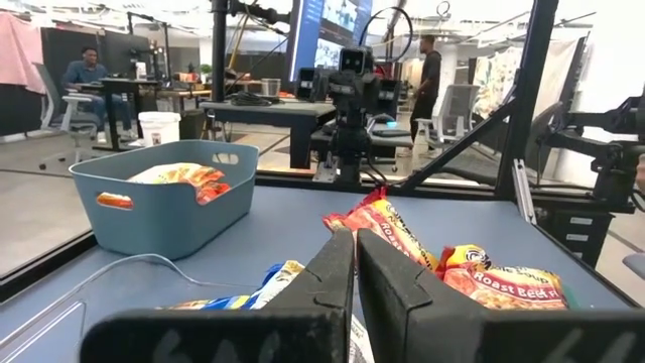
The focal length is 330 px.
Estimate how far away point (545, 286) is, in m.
0.28
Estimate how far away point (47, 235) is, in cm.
218.8
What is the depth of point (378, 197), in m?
0.39
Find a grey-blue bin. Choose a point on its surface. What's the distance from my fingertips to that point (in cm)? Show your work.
Where the fingertips would meet: at (355, 241), depth: about 11.0 cm
Grey-blue bin: at (168, 226), depth: about 42.5 cm
Ahead = object depth - fingertip depth = 42.5 - 11.0 = 31.5 cm
Right of the fingertips: about -21.5 cm
Down from the fingertips: about 3.5 cm
Distance = sqrt(ahead^2 + right^2 + down^2) = sqrt(31.5^2 + (-21.5)^2 + 3.5^2) = 38.3 cm
